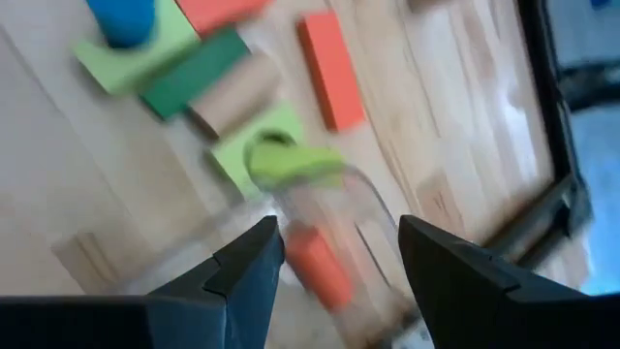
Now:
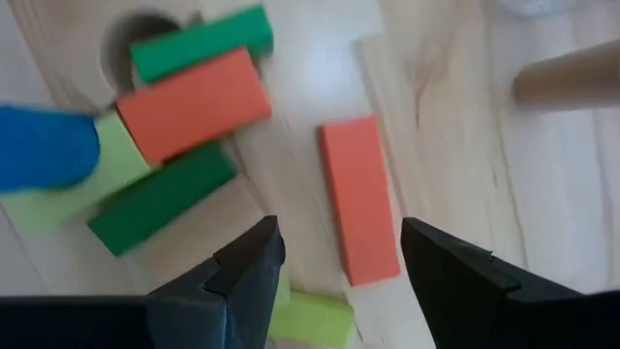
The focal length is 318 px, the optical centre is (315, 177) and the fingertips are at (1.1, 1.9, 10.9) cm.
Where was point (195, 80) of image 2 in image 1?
out of view
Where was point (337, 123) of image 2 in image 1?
[312, 16]
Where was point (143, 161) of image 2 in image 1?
[189, 25]
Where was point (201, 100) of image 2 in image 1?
out of view
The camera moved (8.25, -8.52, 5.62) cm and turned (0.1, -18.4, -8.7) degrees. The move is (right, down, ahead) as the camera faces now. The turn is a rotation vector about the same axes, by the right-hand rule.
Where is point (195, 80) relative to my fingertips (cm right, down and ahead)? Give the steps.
Same point in image 1: out of view, so can't triangulate
Depth by eye ≈ 13.6 cm
Right of the camera = (x − centre x) × depth / focal length = (195 − 315) × 13.6 / 318 = -5.1 cm
Down from the camera = (y − centre y) × depth / focal length = (80 − 177) × 13.6 / 318 = -4.1 cm
Offset = (right, down, depth) − fingertips = (-5.1, -4.1, 13.6) − (1.1, 1.9, 10.9) = (-6.2, -6.0, 2.7) cm
Would the fingertips close on that exact spot? no
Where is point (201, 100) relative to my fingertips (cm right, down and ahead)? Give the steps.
Same point in image 1: out of view, so can't triangulate
Depth by eye ≈ 13.7 cm
Right of the camera = (x − centre x) × depth / focal length = (201 − 315) × 13.7 / 318 = -4.9 cm
Down from the camera = (y − centre y) × depth / focal length = (100 − 177) × 13.7 / 318 = -3.3 cm
Offset = (right, down, depth) − fingertips = (-4.9, -3.3, 13.7) − (1.1, 1.9, 10.9) = (-6.0, -5.2, 2.8) cm
Would the fingertips close on that exact spot? no
